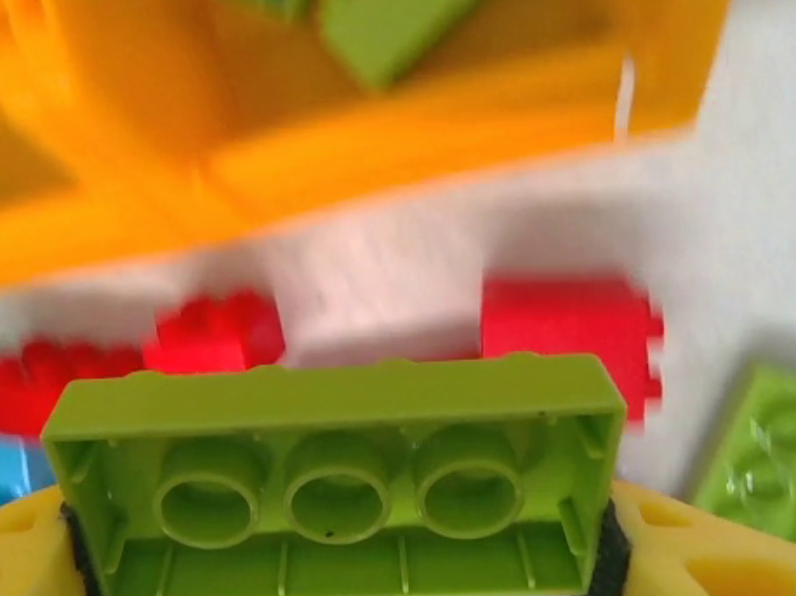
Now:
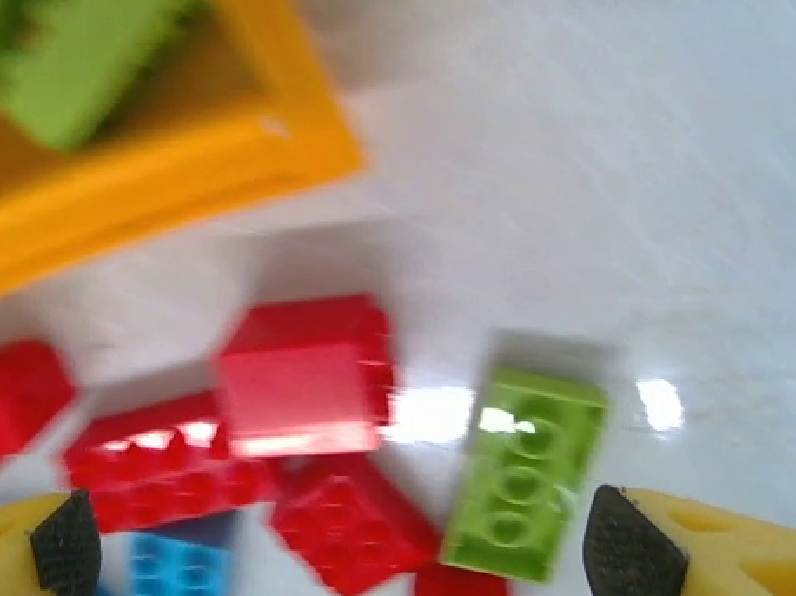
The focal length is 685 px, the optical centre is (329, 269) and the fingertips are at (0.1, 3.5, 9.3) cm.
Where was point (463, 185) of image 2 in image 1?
[745, 167]
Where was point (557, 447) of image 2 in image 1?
out of view
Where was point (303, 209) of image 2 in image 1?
[570, 180]
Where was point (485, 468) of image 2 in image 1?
[726, 468]
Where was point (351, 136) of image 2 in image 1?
[707, 83]
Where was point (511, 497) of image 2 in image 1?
[752, 503]
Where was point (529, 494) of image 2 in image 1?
[770, 502]
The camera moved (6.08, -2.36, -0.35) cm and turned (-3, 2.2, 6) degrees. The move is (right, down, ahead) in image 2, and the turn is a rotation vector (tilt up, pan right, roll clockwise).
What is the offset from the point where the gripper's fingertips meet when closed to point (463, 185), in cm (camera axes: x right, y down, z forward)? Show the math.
In image 1: (745, 167)
Lens distortion: small
Without the rotation = (745, 167) rotated by (3, -2.2, -6) degrees = (700, 91)
Disparity in x = 700 - 463 = 237 px
Pixels from centre = 700 - 329 = 371 px
Depth = (focal length · move right - pixels from centre · move ahead) / disparity = (685 · 6.08 - 371 · (-0.35)) / 237 = (4164.8 - (-129.85)) / 237 = 4294.65 / 237 = 18.1 cm
Right of the camera = (x - centre x) · depth / focal length = (463 - 329) · 18.1 / 685 = 3.5 cm
Down from the camera = (y - centre y) · depth / focal length = (185 - 269) · 18.1 / 685 = -2.2 cm
Offset = (right, down, depth) - fingertips = (3.5, -2.2, 18.1) - (0.1, 3.5, 9.3) = (3.4, -5.7, 8.8) cm
Between the fingers? no
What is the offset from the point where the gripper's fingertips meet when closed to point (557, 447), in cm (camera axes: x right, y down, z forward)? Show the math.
In image 1: out of view, so can't triangulate
Estimated depth ≈ 18.7 cm
Right of the camera = (x - centre x) · depth / focal length = (557 - 329) · 18.7 / 685 = 6.2 cm
Down from the camera = (y - centre y) · depth / focal length = (447 - 269) · 18.7 / 685 = 4.9 cm
Offset = (right, down, depth) - fingertips = (6.2, 4.9, 18.7) - (0.1, 3.5, 9.3) = (6.1, 1.4, 9.4) cm
Between the fingers? no
